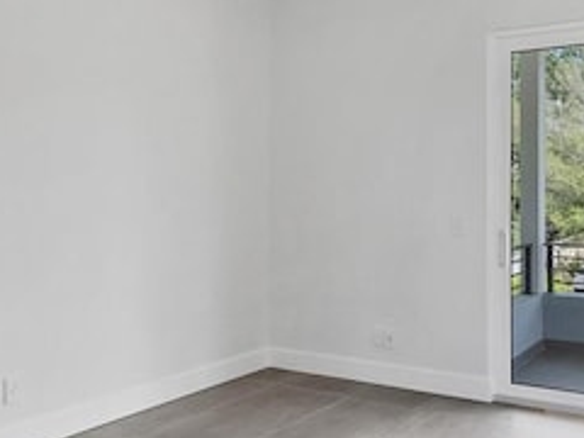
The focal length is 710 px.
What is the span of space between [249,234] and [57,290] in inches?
62.2

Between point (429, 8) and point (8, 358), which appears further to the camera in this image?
point (429, 8)

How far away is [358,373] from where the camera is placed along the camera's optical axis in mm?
4973

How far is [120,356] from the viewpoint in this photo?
440cm

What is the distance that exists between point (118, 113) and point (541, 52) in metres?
2.58

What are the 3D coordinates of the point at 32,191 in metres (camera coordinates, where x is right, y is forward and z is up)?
(-1.31, 3.94, 0.16)

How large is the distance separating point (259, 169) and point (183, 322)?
127 cm

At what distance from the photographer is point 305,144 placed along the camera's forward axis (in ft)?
17.1

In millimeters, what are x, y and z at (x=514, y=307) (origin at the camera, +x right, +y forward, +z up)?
(1420, 4389, -560)

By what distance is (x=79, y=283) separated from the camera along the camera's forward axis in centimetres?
417

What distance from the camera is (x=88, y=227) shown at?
166 inches

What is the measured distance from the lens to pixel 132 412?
175 inches

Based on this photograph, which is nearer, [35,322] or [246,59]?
[35,322]

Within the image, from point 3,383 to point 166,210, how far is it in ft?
4.49

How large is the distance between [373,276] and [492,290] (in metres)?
0.87

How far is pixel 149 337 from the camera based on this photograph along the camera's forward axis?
4.58 m

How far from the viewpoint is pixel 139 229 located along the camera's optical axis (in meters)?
4.51

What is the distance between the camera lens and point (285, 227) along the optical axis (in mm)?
5358

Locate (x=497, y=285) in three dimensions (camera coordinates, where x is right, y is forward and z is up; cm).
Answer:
(130, 436, -42)

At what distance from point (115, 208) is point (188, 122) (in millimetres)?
786
